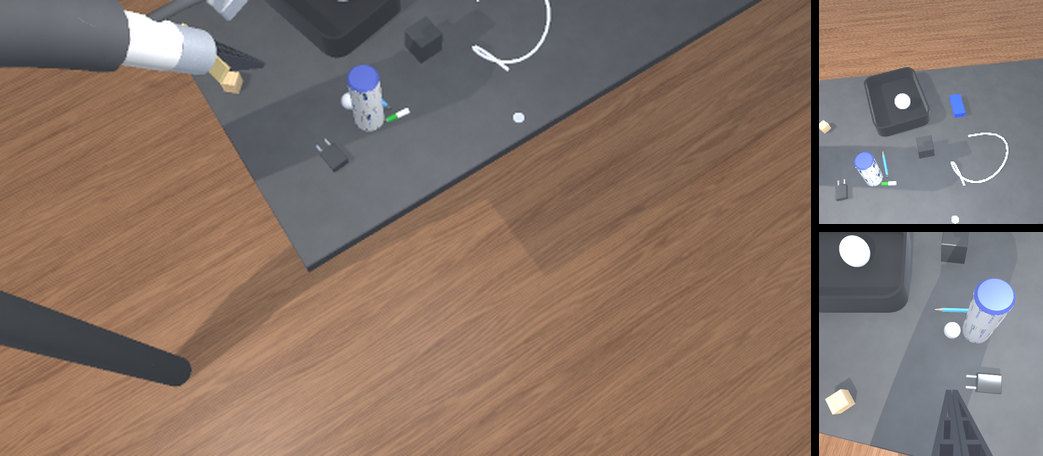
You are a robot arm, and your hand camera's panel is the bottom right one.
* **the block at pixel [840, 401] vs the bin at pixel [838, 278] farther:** The bin.
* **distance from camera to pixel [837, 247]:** 434 mm.
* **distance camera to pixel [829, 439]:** 1186 mm.
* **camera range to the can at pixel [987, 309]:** 239 mm.
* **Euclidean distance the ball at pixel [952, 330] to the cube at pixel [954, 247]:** 164 mm.
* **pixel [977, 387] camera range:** 326 mm.
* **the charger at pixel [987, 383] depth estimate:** 327 mm.
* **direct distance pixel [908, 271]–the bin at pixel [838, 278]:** 148 mm.
